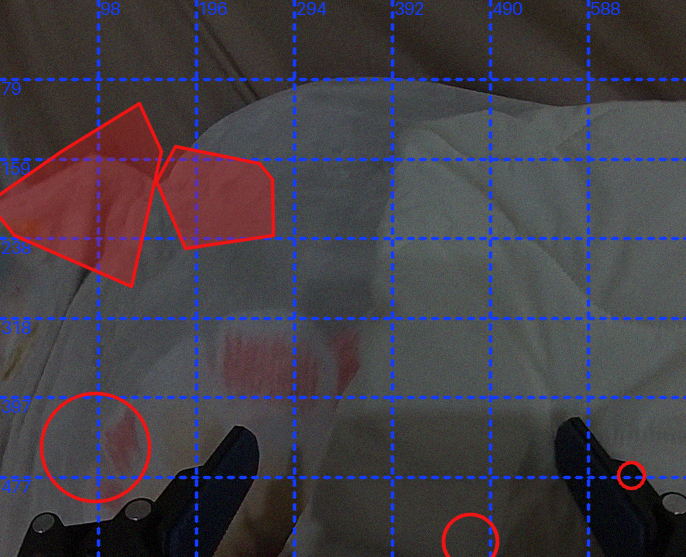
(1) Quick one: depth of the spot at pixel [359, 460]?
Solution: 4.4 inches.
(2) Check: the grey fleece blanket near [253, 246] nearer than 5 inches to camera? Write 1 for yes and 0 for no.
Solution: 0
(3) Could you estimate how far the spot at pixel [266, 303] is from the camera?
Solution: 8.1 inches.
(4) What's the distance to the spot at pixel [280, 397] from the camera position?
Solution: 6.5 inches.
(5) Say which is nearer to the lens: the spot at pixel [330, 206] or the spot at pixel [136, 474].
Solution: The spot at pixel [136, 474].
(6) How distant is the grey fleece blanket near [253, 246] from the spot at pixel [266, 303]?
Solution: 1.8 inches.
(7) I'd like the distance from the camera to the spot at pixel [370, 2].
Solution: 9.6 inches.
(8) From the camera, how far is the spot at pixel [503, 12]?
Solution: 8.4 inches.
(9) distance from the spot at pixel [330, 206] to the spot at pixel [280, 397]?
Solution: 4.5 inches.
